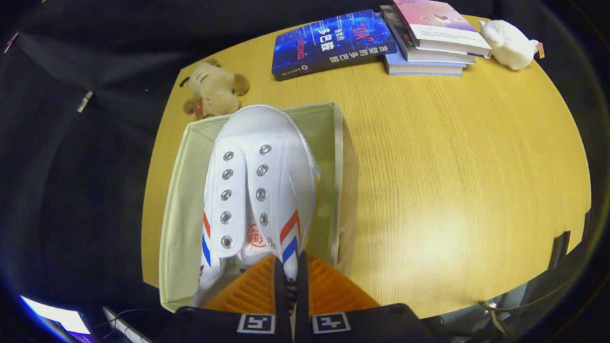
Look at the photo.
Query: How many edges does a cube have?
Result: 12 edges
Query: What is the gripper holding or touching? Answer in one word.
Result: Shoe
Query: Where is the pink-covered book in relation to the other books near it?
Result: The pink-covered book is on top of a stack of other books.
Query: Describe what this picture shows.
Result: A gripper with orange fingers holds a white sneaker over an open cream box on a wooden table, with books, a brown plush toy and a small white object near the far edge.
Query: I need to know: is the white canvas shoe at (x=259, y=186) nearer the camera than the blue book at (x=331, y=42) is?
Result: Yes.
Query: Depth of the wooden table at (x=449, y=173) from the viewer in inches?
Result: 11.5
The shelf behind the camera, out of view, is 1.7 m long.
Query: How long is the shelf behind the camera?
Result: 1.7 m
